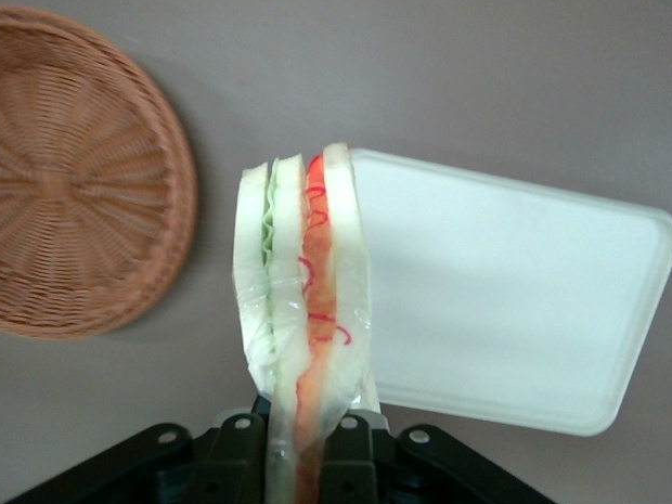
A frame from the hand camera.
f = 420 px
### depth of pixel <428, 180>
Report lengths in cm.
43.2 centimetres

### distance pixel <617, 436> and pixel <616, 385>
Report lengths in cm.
6.7 centimetres

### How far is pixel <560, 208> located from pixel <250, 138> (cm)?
33.0 centimetres

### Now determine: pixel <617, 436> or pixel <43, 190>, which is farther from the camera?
pixel <617, 436>

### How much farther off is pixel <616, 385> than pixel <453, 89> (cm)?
6.3 centimetres

